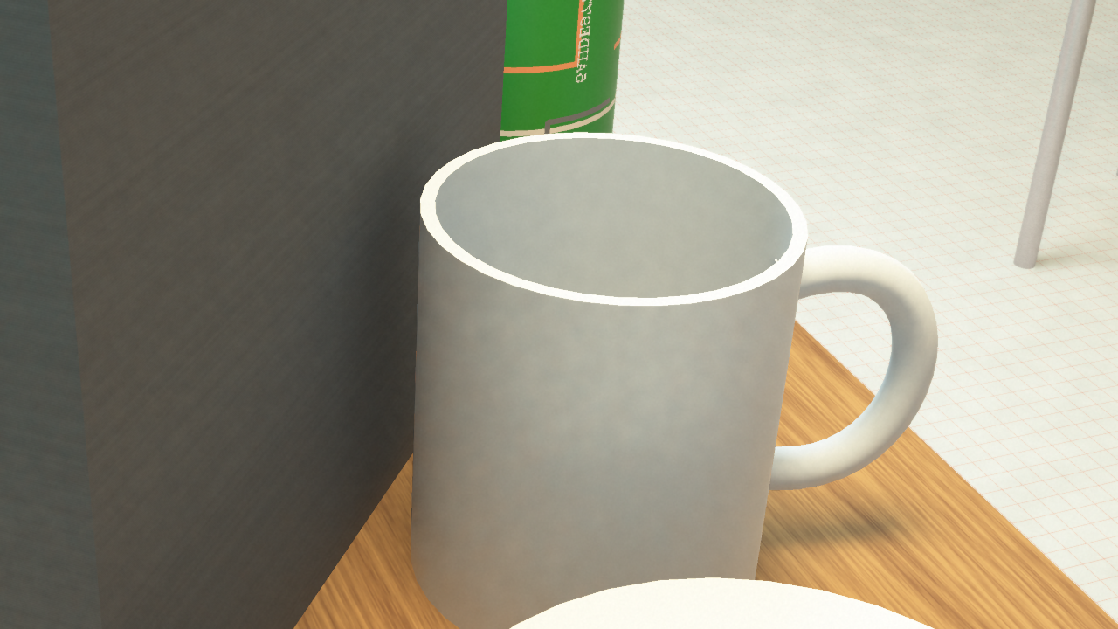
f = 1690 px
Question: What's the camera depth reading for pixel 701,40 (meters)?
Answer: In this image, the depth of pixel 701,40 is roughly 2.878 meters.

Question: what is distance of the mug @ 620,390 to the camera
(Unit: meters)
Answer: The range from the camera to the mug @ 620,390 is 0.317 meters.

Question: Looking at this photo, is pixel 193,479 or pixel 414,285 farther from where the picture was taken?
Answer: Between pixel 193,479 and pixel 414,285, the one lying at greater depth is pixel 414,285.

Question: In three-dimensional space, how far apart are pixel 149,452 and pixel 193,479 (meters)?
Answer: The Euclidean distance from pixel 149,452 to pixel 193,479 measures 0.020 meters.

Question: I need to know if pixel 32,85 is closer than 0.6 meters to the camera.
Answer: Yep.

Question: Checking: how far is pixel 1106,22 from my camera right now (meters)?
Answer: The camera sees pixel 1106,22 at a depth of 3.103 meters.

Question: In three-dimensional space, how far apart are the mug @ 620,390 and pixel 701,40 (meters)?
Answer: The direct distance between the mug @ 620,390 and pixel 701,40 works out to 2.616 meters.

Question: Estimate the real-world distance between pixel 668,602 and pixel 1106,22. (Unit: meters)
Answer: The Euclidean distance from pixel 668,602 to pixel 1106,22 measures 3.032 meters.

